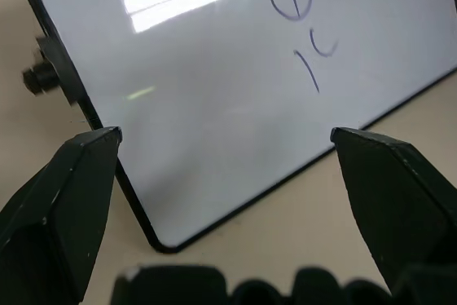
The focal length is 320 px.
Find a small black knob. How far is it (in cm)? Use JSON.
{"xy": [39, 76], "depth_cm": 13.7}
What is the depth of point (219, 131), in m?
0.175
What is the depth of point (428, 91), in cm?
25.2
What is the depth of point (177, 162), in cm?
16.6
